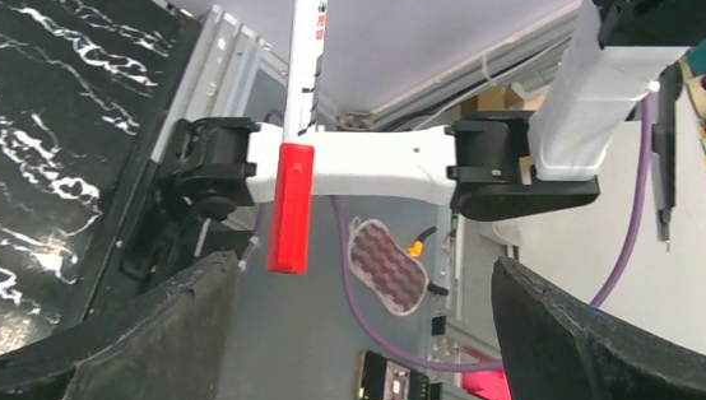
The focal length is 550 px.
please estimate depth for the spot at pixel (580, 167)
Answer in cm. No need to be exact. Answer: It's roughly 47 cm from the lens.
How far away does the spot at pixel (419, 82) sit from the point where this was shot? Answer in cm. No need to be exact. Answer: 83 cm.
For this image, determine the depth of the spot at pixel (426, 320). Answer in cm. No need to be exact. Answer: Its depth is about 87 cm.
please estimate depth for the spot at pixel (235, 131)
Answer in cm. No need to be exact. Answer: Its depth is about 52 cm.
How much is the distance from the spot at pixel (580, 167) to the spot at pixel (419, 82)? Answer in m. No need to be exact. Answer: 0.41 m or so.
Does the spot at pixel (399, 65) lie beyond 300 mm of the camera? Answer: yes
